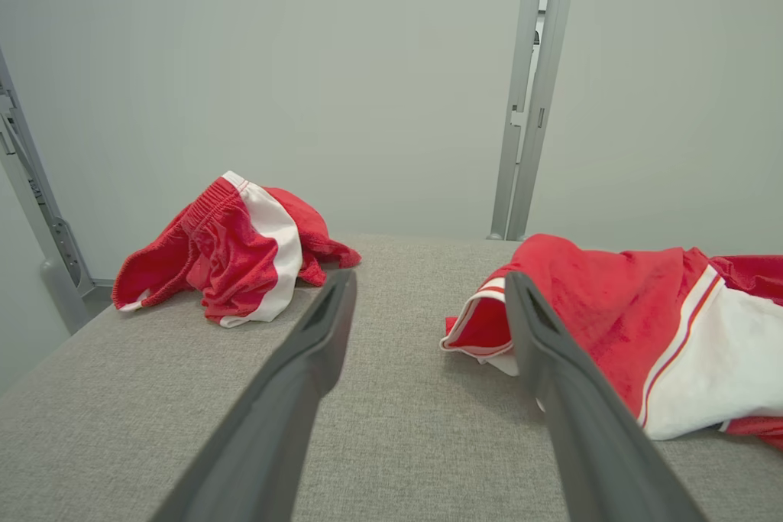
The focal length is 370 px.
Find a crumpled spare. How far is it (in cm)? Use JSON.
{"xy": [236, 244], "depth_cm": 29.1}
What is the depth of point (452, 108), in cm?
70.5
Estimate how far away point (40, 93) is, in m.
0.710
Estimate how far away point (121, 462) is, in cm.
21.2
